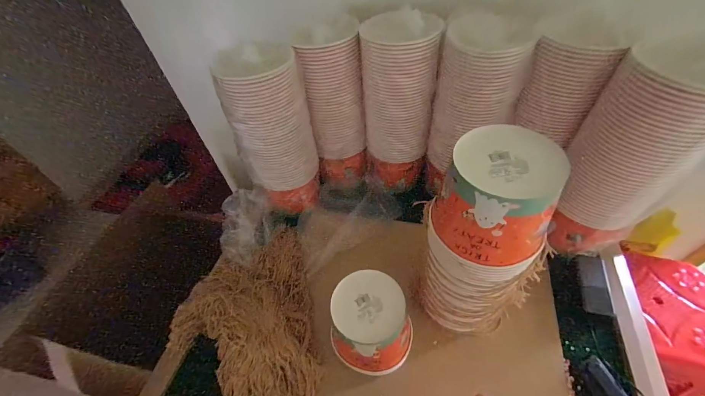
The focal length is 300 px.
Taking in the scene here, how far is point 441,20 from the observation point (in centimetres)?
59.6

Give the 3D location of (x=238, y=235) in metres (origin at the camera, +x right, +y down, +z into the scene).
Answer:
(-0.284, 0.094, 0.758)

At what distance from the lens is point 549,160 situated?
36.4 centimetres

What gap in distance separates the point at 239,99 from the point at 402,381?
620mm

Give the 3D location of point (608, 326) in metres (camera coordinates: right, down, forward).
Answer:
(0.490, 0.246, 0.584)

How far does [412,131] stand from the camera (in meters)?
0.693

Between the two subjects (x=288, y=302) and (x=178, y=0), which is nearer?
(x=288, y=302)

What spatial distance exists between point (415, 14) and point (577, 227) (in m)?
0.544

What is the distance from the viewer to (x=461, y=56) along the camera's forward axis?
56.3 cm

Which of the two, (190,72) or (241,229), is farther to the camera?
(190,72)

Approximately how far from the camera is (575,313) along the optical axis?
24.06 inches

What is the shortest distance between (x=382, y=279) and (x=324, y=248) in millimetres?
253

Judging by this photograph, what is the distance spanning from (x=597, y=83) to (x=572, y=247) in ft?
1.079

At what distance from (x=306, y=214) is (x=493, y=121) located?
1.619 ft

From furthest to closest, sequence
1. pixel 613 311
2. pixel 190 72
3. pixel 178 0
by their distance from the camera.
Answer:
pixel 190 72, pixel 178 0, pixel 613 311

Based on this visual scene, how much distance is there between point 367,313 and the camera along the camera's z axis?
52.0 cm

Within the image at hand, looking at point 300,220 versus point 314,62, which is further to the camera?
point 300,220

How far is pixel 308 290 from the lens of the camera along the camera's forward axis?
2.262ft

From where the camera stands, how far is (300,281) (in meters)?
0.703

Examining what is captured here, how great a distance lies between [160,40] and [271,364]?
928 millimetres

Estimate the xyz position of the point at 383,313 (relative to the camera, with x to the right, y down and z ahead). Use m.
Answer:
(0.053, 0.198, 0.520)

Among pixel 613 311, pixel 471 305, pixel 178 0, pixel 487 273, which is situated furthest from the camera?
pixel 178 0

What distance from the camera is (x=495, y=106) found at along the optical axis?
589 mm
